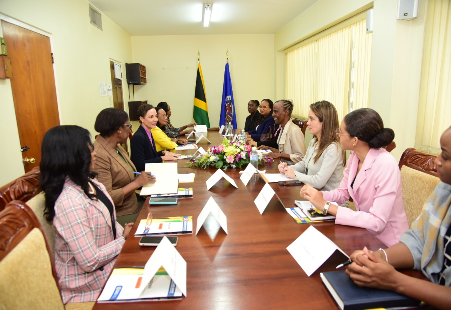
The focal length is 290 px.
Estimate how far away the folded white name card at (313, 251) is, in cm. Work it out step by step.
Edges: (304, 231), (337, 267)
Real size ≈ 18.7 cm
Size in pixels = √((337 − 304)² + (267 − 231)²) = 49 px
Distance = focal length × real size ÷ size in pixels = 290 × 18.7 ÷ 49 = 110.7 cm
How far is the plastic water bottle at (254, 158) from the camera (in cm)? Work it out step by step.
Edges: (254, 147), (254, 167)
Real size ≈ 17.9 cm
Size in pixels = 167 − 147 = 20 px
Distance = focal length × real size ÷ size in pixels = 290 × 17.9 ÷ 20 = 259.6 cm
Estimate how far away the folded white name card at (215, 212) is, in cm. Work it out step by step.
Edges: (211, 196), (196, 235)
Real size ≈ 19.8 cm
Size in pixels = √((211 − 196)² + (235 − 196)²) = 42 px
Distance = focal length × real size ÷ size in pixels = 290 × 19.8 ÷ 42 = 136.7 cm
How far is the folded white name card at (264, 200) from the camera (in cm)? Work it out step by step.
Edges: (267, 182), (261, 214)
Real size ≈ 18.0 cm
Size in pixels = √((267 − 261)² + (214 − 182)²) = 33 px
Distance = focal length × real size ÷ size in pixels = 290 × 18.0 ÷ 33 = 158.2 cm
